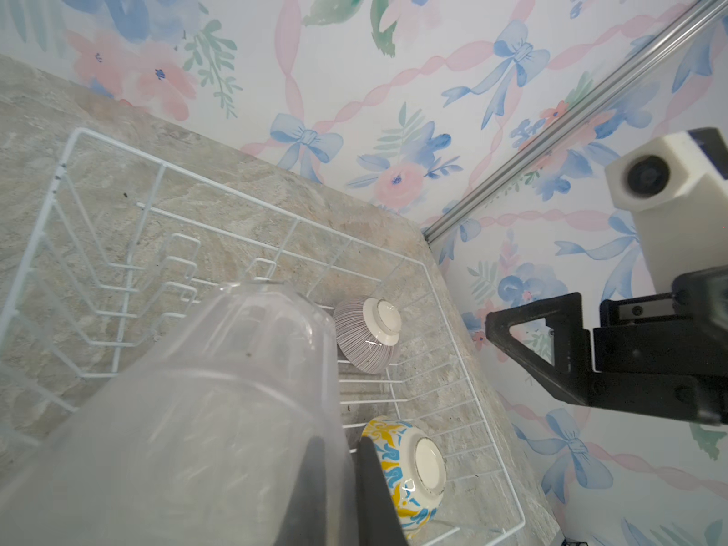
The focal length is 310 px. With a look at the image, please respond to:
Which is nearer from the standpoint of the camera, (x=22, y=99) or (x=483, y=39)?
(x=22, y=99)

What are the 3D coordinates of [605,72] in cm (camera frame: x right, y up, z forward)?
(49.8, 39.0, 69.5)

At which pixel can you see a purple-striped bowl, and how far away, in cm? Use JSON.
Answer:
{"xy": [368, 333], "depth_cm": 40.8}

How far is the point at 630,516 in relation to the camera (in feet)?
1.966

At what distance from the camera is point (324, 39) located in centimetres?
45.1

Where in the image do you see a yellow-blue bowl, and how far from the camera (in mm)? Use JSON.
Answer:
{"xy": [408, 467], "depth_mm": 328}

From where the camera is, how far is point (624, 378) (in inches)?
7.49

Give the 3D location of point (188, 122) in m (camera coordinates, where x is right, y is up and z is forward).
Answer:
(-0.279, 0.221, 0.462)

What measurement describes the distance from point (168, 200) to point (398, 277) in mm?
454

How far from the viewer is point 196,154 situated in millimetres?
451

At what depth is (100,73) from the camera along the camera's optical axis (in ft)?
1.233

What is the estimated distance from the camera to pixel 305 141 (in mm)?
571

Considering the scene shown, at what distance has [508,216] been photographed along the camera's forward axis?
83.0 cm

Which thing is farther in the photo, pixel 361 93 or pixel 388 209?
pixel 388 209

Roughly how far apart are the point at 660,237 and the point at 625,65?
0.715m

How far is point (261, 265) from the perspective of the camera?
42.8 cm

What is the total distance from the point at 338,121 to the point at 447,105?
22.4 centimetres

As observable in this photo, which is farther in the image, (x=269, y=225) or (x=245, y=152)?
(x=245, y=152)

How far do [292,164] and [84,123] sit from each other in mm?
320

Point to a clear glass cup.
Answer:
[214,401]
